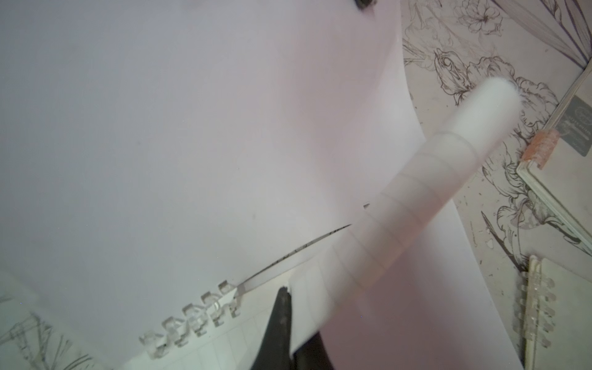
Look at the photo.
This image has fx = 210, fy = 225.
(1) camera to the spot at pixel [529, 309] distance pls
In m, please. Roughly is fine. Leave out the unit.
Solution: 0.15
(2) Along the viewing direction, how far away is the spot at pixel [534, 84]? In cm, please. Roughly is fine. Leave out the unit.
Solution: 22
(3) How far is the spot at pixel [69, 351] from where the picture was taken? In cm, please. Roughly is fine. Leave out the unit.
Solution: 11
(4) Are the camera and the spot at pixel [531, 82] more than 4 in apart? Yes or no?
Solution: yes
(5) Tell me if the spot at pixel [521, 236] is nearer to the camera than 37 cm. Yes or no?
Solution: yes
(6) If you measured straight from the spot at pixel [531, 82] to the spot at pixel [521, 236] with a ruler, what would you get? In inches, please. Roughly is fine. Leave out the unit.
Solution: 7
